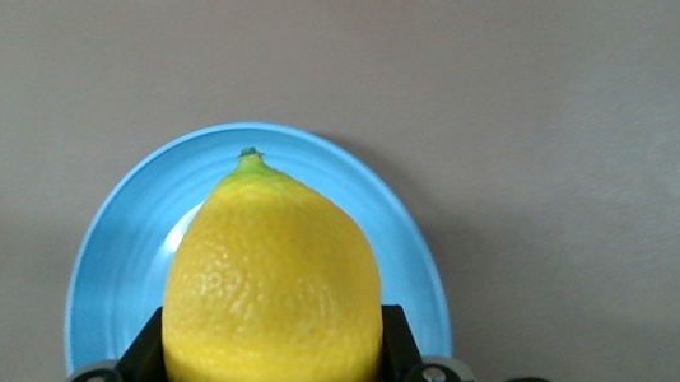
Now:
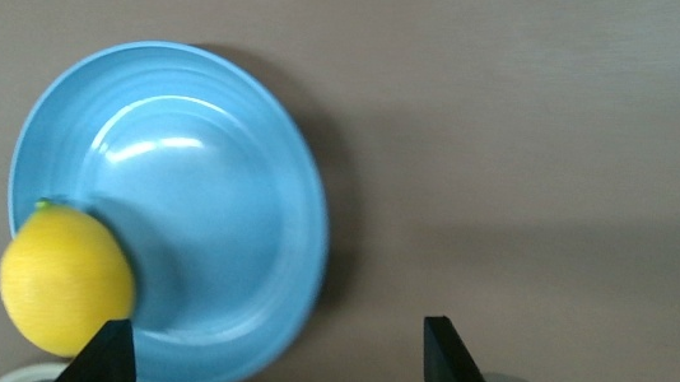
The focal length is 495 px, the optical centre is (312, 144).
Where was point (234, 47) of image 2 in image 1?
[347, 139]
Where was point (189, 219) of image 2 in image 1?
hidden
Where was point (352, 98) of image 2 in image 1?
[484, 209]
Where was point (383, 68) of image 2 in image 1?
[526, 177]
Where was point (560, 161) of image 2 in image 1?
out of view
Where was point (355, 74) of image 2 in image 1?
[491, 181]
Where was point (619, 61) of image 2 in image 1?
out of view
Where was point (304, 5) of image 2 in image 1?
[434, 99]
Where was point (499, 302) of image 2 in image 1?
out of view
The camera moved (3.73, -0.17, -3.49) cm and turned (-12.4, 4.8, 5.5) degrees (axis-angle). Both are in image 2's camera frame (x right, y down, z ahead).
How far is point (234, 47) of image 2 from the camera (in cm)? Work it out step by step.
Same point in image 1: (347, 139)
Lens distortion: small
Without the rotation = (347, 139) rotated by (12.4, -4.8, -5.5) degrees = (300, 29)
Shift in x = 300 - 234 = 66 px
Pixels from centre = 300 - 312 = -12 px
Depth = (focal length * move right - pixels from centre * move ahead) / shift = (495 * 3.73 - (-12) * (-3.49)) / 66 = (1846.35 - 41.88) / 66 = 1804.47 / 66 = 27.3 cm
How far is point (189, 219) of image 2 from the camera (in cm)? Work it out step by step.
Same point in image 1: hidden, so can't triangulate
Estimated depth ≈ 27.9 cm
